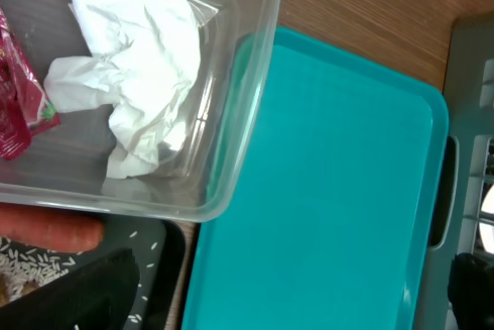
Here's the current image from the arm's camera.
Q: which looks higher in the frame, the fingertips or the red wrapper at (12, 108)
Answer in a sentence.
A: The red wrapper at (12, 108) is higher in the frame.
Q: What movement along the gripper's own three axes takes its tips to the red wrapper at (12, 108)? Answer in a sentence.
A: That's 7.3 in to the left, 0.1 in up and 5.3 in forward.
